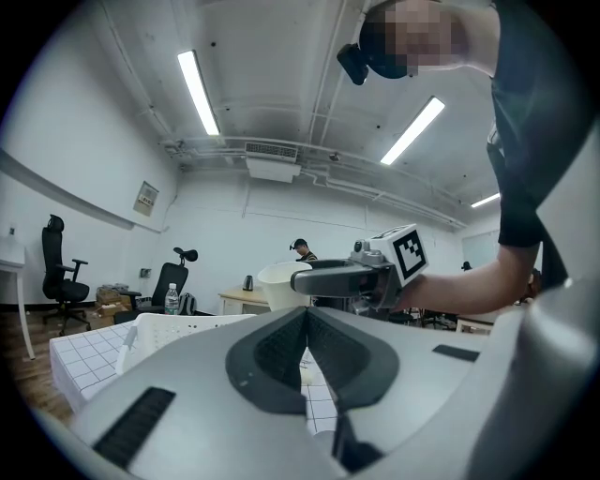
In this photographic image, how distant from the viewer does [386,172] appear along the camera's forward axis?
280.9 cm

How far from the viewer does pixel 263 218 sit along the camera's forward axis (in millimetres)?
2692

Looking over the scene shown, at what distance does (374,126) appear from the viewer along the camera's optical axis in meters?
1.906

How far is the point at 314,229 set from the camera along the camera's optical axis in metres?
2.789

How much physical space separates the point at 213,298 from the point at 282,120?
11.235 feet

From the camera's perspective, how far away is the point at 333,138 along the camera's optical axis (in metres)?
2.323

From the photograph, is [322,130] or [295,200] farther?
[295,200]

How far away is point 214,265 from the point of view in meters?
2.383

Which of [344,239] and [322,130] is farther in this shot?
[344,239]

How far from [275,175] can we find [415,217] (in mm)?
3773

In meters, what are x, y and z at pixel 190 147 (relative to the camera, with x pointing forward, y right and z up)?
(2.052, -2.172, 1.807)

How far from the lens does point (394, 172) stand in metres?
2.780

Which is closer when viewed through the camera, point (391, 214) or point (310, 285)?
point (310, 285)

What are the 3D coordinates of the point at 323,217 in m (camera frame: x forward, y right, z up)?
(2.862, 0.455, 0.447)

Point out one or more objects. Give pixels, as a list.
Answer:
- basket (179, 331)
- cup (275, 284)

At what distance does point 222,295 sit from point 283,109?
111.30 inches

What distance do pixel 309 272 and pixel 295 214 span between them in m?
2.699

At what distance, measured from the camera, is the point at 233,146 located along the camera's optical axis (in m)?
2.364
